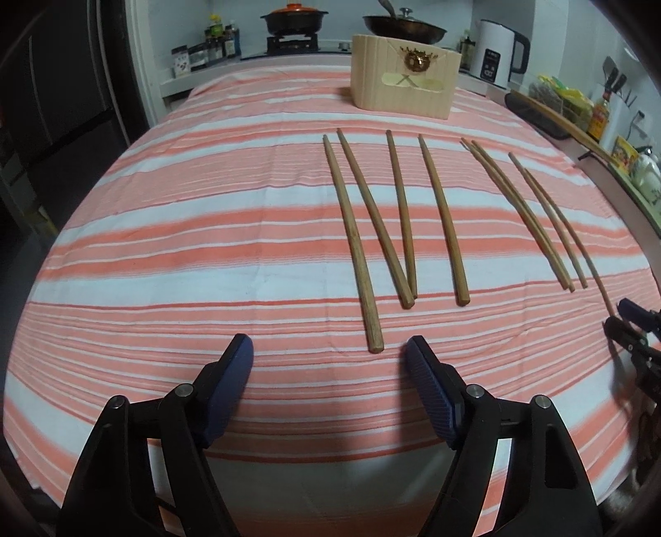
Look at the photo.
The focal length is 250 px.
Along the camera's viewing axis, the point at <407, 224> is 17.0 cm out.
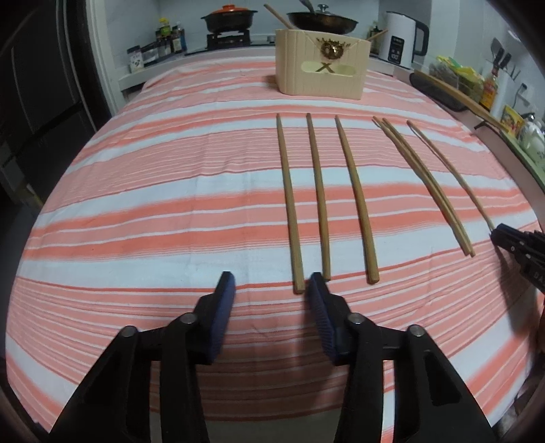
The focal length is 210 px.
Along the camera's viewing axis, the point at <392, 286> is 11.7 cm out.
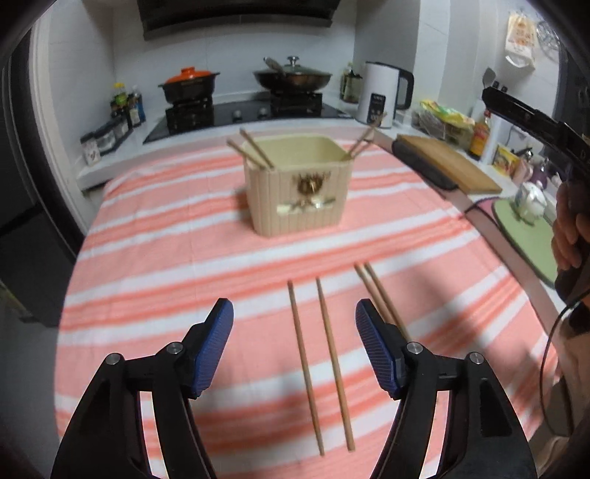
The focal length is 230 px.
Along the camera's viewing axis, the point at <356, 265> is 33.6 cm out.
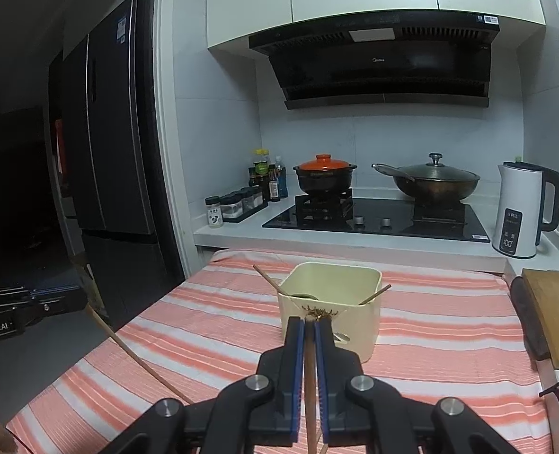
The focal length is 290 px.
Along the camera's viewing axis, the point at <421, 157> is 113.3 cm out.
